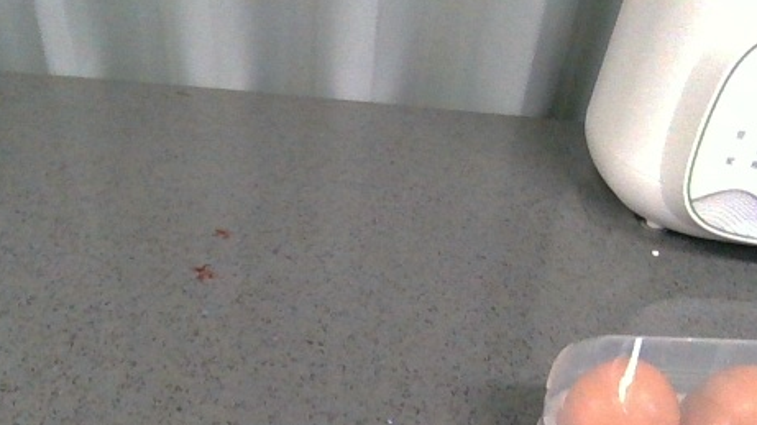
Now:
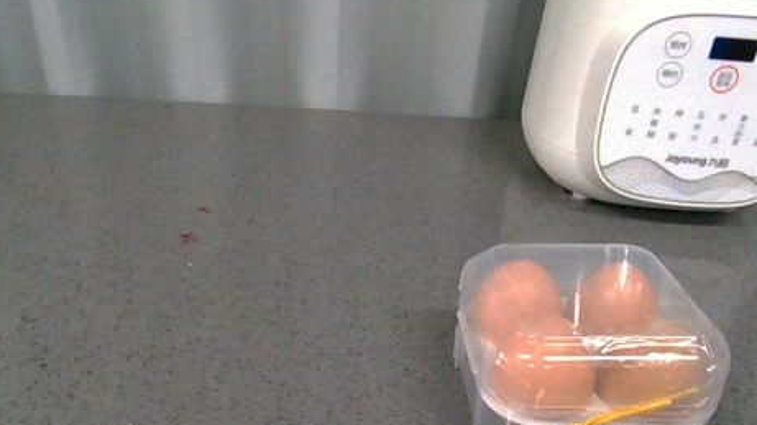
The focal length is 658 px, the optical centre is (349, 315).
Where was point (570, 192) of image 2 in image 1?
[643, 220]
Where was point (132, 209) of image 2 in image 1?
[138, 229]
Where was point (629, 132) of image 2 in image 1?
[730, 161]
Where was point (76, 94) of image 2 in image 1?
[79, 75]
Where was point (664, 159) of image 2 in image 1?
out of view
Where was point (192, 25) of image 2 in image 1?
[211, 2]
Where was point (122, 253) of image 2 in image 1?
[125, 292]
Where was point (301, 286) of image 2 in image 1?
[338, 345]
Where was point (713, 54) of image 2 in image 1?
out of view
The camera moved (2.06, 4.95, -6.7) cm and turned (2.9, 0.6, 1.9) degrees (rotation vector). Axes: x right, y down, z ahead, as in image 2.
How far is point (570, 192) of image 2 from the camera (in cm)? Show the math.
Same point in image 1: (643, 220)
Lens distortion: small
Corrected for the turn = (643, 220) rotated by (-2.9, -0.6, -1.9) degrees = (630, 245)
Parallax in x = 630 - 570 = 60 px
Pixels from centre = 630 - 349 = 281 px
Depth = (focal length * move right - pixels from centre * move ahead) / parallax = (658 * 2.06 - 281 * (-6.7)) / 60 = (1355.48 - (-1882.7)) / 60 = 3238.18 / 60 = 54.0 cm
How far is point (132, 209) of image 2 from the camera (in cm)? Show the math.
Same point in image 1: (138, 229)
Lens distortion: small
Corrected for the turn = (138, 229) rotated by (-2.9, -0.6, -1.9) degrees = (129, 270)
Parallax in y = 270 - 209 = 61 px
Pixels from centre = 270 - 315 = -45 px
Depth = (focal length * move down - pixels from centre * move ahead) / parallax = (658 * 4.95 - (-45) * (-6.7)) / 61 = (3257.1 - 301.5) / 61 = 2955.6 / 61 = 48.5 cm
